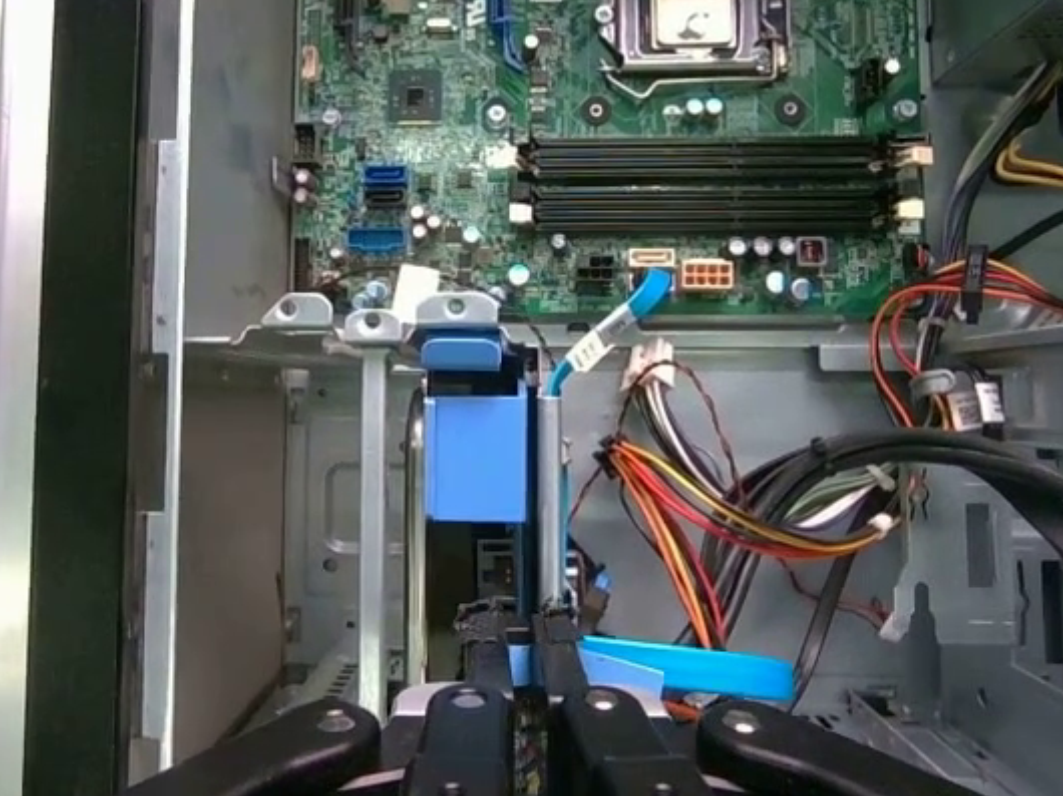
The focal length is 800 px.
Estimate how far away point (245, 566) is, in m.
0.268
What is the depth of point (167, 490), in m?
0.162
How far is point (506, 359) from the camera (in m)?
0.174
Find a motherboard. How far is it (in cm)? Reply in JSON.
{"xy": [588, 69], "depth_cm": 31.7}
